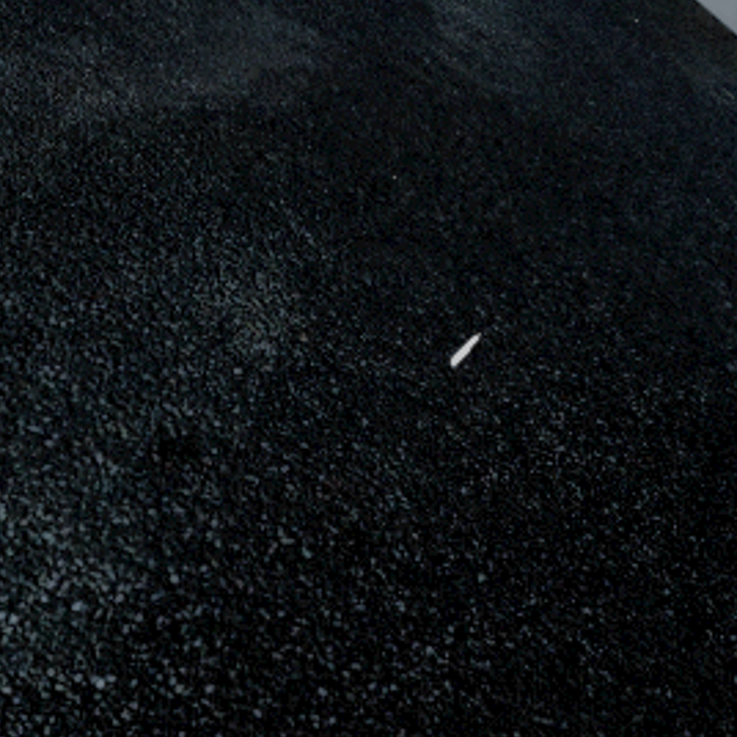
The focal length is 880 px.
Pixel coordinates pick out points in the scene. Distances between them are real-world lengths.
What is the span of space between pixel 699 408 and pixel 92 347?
3.03m

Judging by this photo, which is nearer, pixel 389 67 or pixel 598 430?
pixel 598 430

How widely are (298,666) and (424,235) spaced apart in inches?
94.9

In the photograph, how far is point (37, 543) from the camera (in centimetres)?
306

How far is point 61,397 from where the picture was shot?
3.41m

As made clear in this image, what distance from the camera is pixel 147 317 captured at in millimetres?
3762

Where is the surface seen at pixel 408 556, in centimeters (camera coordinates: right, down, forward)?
(16, 69, 349)

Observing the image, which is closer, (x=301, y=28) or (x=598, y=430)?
(x=598, y=430)

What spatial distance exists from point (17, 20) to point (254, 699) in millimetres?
3724

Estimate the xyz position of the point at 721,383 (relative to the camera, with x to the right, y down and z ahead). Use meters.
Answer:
(1.95, 0.06, 4.80)

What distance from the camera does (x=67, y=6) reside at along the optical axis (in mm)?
4901

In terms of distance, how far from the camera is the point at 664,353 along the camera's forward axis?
4790mm

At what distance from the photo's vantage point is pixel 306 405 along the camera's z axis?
3763 mm

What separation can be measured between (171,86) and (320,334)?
181 cm

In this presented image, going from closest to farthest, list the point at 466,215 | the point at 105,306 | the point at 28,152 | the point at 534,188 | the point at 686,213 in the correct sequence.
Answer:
the point at 105,306, the point at 28,152, the point at 466,215, the point at 534,188, the point at 686,213

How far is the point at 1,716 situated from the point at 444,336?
239 centimetres

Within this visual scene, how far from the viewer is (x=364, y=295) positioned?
428 cm

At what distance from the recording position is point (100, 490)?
128 inches

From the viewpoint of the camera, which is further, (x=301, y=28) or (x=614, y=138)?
(x=614, y=138)

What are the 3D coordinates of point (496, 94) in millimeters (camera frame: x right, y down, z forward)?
(907, -1941, 5952)

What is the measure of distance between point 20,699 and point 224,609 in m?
0.65

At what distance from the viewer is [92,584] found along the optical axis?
304 cm

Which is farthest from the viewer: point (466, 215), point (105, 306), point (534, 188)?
point (534, 188)
